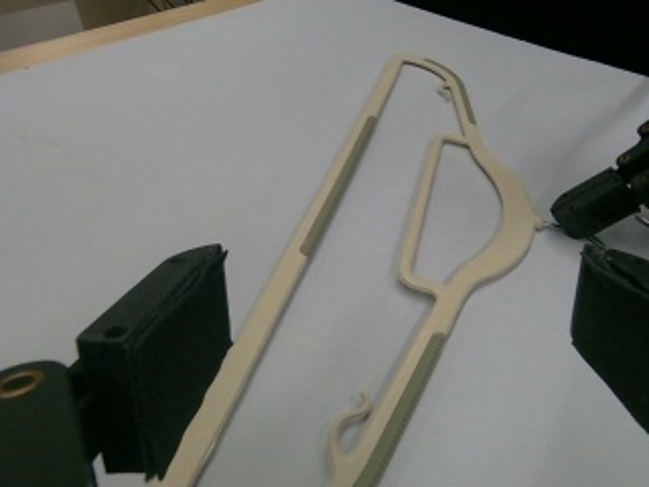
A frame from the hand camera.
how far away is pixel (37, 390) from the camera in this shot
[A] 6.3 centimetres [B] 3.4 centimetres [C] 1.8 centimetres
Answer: A
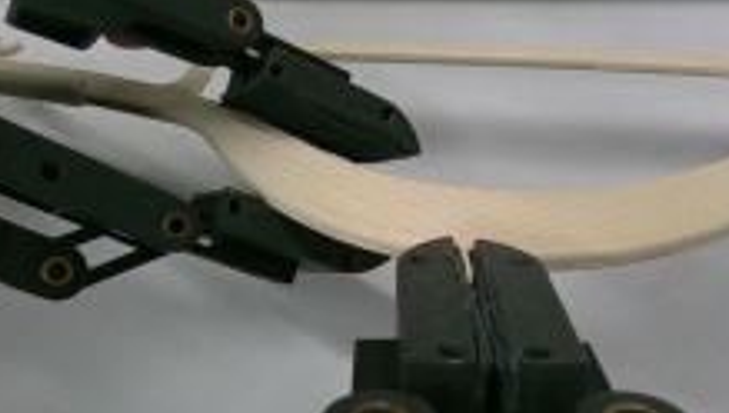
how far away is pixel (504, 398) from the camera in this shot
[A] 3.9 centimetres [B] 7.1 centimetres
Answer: B
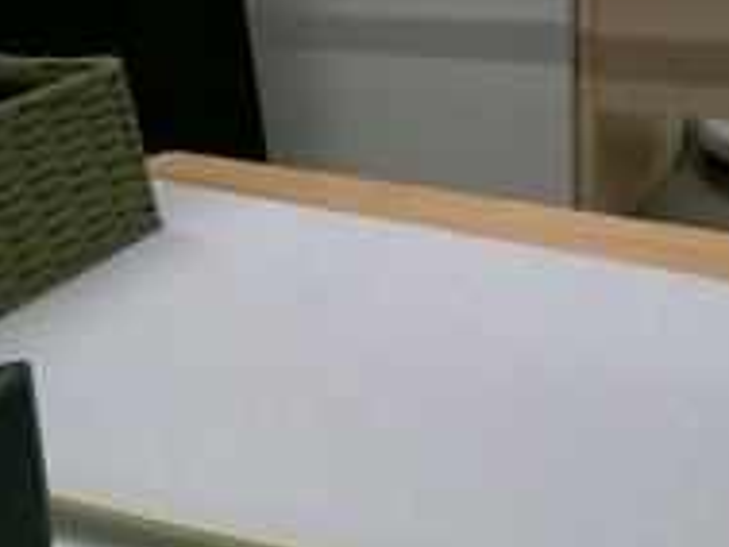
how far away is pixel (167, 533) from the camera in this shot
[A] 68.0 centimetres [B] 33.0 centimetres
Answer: B
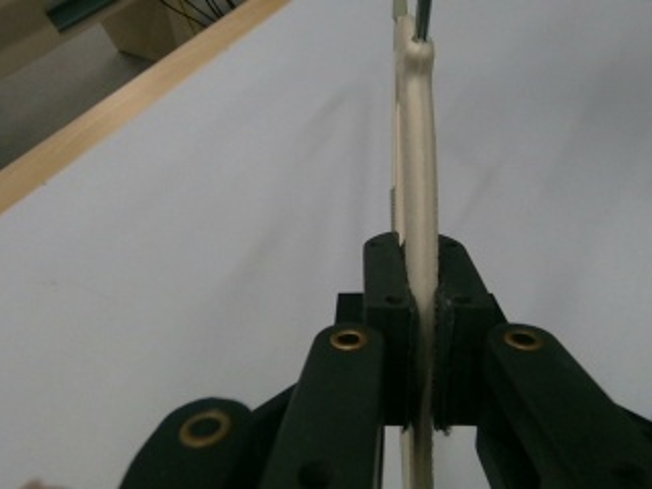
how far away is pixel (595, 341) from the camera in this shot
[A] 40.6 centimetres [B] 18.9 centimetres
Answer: B
